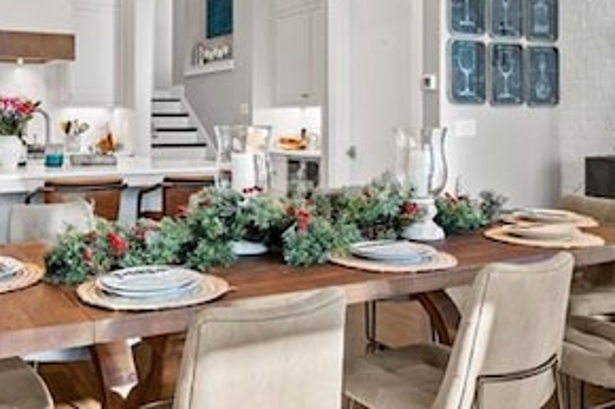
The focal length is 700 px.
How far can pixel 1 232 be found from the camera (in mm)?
3956

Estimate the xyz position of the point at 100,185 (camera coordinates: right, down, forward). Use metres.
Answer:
(-1.16, -0.11, 3.81)

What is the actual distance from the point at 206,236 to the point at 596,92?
4.43 m

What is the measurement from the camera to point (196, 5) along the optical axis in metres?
8.67

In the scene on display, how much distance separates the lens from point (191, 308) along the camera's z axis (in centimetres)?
158

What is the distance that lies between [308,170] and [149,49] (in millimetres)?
2019

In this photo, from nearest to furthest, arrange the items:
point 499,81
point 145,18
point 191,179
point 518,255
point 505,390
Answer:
point 505,390 → point 518,255 → point 191,179 → point 499,81 → point 145,18

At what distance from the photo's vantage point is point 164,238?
1.92 meters

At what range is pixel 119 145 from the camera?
6446 millimetres

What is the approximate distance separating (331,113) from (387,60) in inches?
27.6

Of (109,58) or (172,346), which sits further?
(109,58)

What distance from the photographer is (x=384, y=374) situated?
2.08 metres

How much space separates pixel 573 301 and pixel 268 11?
17.9ft

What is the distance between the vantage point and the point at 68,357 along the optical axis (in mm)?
3296

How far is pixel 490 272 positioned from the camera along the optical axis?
66.8 inches

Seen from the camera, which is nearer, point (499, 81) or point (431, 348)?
point (431, 348)

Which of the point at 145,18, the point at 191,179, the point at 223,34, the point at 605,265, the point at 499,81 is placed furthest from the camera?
the point at 223,34

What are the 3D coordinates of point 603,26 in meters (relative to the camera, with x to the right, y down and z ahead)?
(2.19, -1.36, 5.47)

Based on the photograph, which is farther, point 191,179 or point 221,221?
point 191,179

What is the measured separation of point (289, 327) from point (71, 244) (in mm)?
751

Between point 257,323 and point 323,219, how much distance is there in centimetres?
87

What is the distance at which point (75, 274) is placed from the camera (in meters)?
1.75

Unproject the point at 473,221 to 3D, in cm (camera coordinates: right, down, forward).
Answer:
(58, 5, 260)
